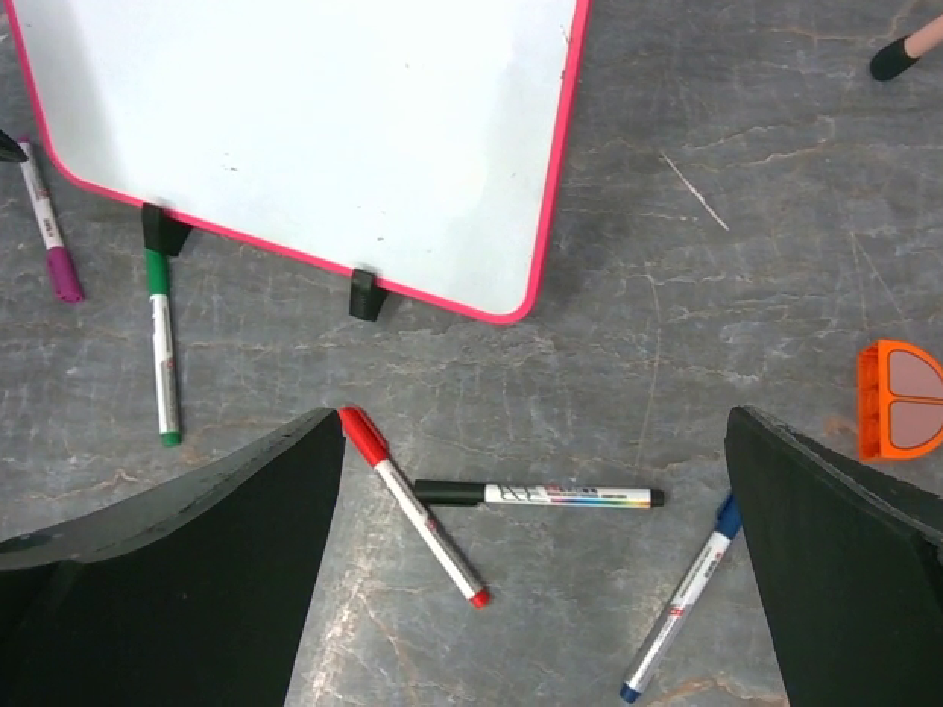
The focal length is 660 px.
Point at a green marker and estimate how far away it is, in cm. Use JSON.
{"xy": [157, 263], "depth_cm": 43.2}
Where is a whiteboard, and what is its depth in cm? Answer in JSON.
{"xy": [331, 114], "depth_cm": 35.0}
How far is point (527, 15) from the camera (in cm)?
29.1
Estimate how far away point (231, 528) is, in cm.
9.6
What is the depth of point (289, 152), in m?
0.371
